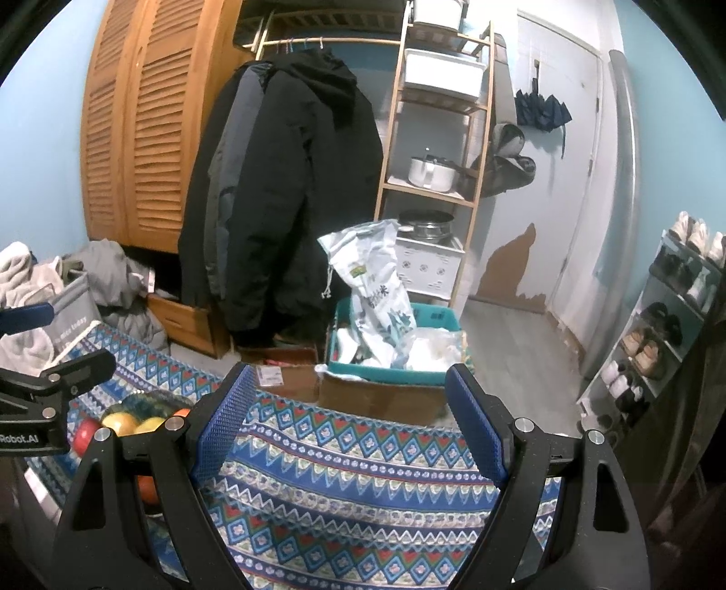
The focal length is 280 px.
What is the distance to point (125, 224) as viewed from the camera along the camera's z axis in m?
0.76

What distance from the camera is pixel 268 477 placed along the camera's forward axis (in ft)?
1.07

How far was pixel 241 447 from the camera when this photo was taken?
0.35 metres

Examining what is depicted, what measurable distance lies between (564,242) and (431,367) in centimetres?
150.0

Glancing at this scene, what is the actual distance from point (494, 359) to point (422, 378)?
0.81 metres

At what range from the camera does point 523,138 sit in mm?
663

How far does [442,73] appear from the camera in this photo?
1.770 feet

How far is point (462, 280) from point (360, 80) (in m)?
0.94

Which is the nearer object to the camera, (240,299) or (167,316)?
(240,299)

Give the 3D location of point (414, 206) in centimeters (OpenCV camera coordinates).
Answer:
(23.6, -32.5, 99.9)

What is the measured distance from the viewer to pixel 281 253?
688 mm

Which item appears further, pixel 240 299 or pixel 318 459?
pixel 240 299

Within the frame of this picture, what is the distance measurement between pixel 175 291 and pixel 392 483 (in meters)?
1.03

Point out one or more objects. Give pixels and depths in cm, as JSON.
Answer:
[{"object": "cloth", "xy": [354, 477], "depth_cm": 35.9}]

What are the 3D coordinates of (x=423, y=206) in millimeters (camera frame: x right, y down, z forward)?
(274, -330, 1001)

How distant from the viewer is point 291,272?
73.8 cm

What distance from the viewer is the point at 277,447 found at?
14.46 inches

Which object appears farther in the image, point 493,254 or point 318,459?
point 493,254
